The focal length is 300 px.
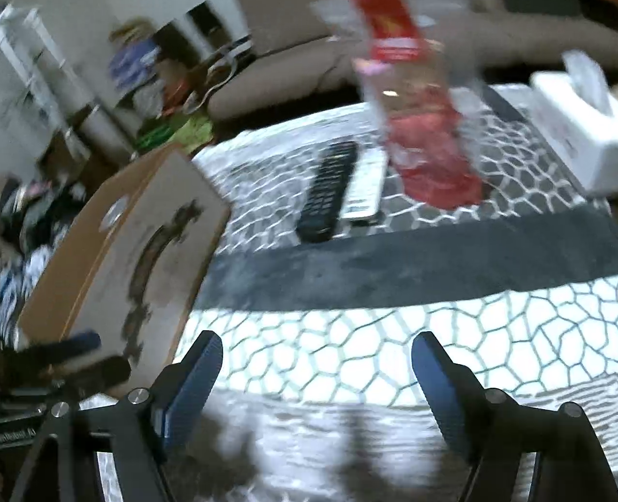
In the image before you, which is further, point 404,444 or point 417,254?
point 417,254

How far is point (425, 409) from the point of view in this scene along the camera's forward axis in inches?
8.15

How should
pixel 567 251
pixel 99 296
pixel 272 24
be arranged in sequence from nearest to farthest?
pixel 567 251
pixel 99 296
pixel 272 24

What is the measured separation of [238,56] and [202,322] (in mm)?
1481

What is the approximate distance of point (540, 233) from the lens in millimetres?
248

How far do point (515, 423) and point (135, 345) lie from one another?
359 millimetres

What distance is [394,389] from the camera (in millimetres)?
229

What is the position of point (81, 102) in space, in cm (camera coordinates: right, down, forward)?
(-141.0, -93.0, 128.0)

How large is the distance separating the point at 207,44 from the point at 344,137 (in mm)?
1663

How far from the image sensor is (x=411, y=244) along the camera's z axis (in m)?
0.312

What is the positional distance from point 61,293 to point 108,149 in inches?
56.62

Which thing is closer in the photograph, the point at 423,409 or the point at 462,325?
the point at 423,409

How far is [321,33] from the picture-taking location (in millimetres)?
1191

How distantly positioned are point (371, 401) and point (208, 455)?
18.2 cm

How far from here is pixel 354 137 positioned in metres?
0.486

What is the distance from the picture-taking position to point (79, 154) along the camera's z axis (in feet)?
3.348

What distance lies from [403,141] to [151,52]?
193.8 cm

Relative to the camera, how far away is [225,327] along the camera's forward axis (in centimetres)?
34.4

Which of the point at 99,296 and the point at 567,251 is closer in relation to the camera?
the point at 567,251

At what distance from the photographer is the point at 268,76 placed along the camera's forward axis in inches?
41.19

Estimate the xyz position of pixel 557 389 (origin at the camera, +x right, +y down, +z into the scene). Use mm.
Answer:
(203, 112, 161)

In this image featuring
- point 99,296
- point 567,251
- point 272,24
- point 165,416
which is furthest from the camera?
point 272,24

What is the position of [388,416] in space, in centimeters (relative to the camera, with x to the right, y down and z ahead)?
(6.6, 13.7, 21.7)
